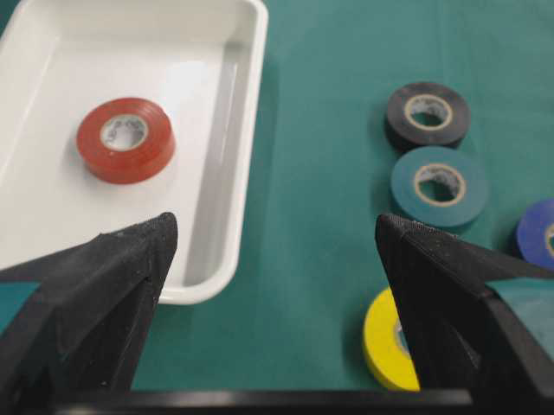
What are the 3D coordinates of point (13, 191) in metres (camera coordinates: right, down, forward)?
(-0.198, -0.009, 0.425)

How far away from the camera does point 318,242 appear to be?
0.398 m

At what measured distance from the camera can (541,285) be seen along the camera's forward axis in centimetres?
10.1

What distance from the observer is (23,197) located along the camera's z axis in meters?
0.421

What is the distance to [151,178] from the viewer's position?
429mm

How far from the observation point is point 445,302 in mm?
115

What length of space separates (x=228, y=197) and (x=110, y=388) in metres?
0.262

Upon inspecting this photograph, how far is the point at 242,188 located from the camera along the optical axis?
37.5 cm

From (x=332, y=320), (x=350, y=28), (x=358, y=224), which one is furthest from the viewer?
(x=350, y=28)

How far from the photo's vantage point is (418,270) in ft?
0.425

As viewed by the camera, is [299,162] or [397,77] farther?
[397,77]

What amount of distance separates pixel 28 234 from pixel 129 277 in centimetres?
31.5

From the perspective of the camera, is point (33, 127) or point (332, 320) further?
point (33, 127)

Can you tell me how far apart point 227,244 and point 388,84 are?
22.3 centimetres

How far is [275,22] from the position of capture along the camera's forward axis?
0.522 m

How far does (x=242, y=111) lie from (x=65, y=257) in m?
0.310

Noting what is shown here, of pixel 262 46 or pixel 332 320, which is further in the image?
pixel 262 46

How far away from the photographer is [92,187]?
1.397 ft

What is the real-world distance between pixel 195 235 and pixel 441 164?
0.190 metres

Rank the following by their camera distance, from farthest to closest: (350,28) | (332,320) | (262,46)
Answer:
(350,28), (262,46), (332,320)

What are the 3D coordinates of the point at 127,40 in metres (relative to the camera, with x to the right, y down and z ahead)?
(-0.131, -0.151, 0.509)

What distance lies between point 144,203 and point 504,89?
317mm

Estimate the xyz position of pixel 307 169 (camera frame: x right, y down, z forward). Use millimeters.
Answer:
(30, -26, 432)
